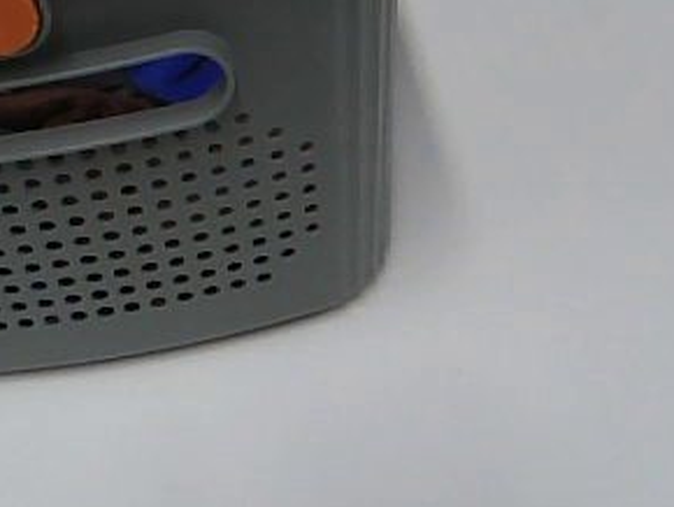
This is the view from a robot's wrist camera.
Estimate the camera's range to the white table at pixel (565,159). Tell me briefly. -> Maybe 0.517 meters.
Estimate the camera's range to the grey basket at pixel (103,254). Tell me briefly. -> Maybe 0.402 meters.
Estimate the camera's range to the surface at (275,108). Tell me briefly. -> Maybe 0.375 meters.
Estimate the camera's range to the surface at (338,119). Tell me briefly. -> Maybe 0.389 meters.
